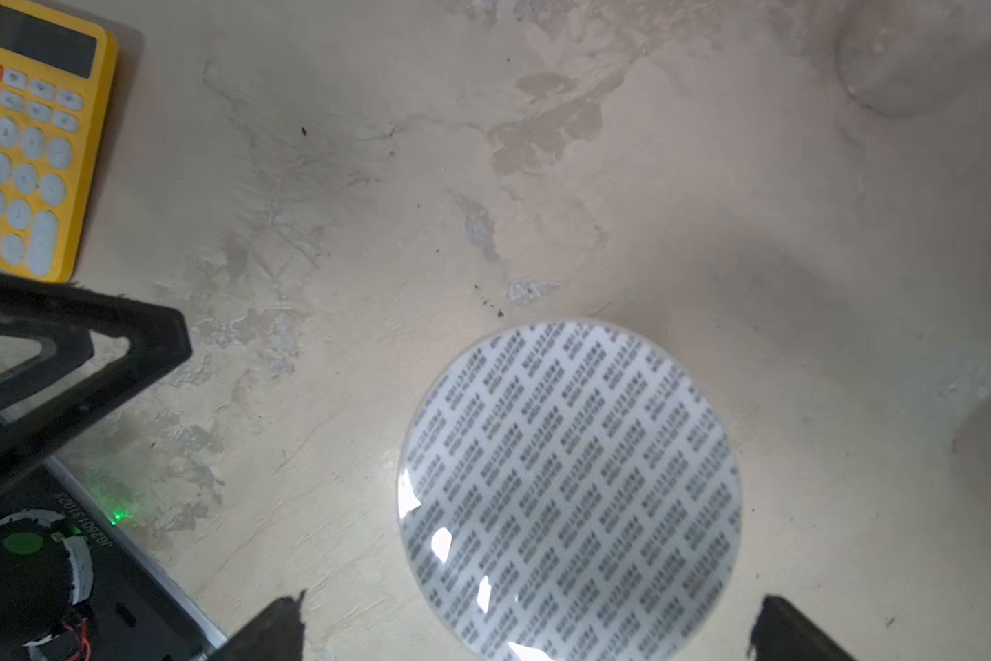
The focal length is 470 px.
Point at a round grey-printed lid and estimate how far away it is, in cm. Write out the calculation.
Location: (569, 502)
Edge pixels: (407, 561), (730, 448)
Span in the image = sqrt((730 - 407)**2 + (561 - 448)**2) = 342 px
True span ~ 8.4 cm
Depth = focal length * true span / span in the image = 470 * 8.4 / 342 = 11.5 cm
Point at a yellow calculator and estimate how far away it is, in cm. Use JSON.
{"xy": [29, 138], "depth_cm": 26.4}
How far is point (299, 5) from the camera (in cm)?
25.4
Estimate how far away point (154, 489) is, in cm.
26.8
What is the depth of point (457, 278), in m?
0.241
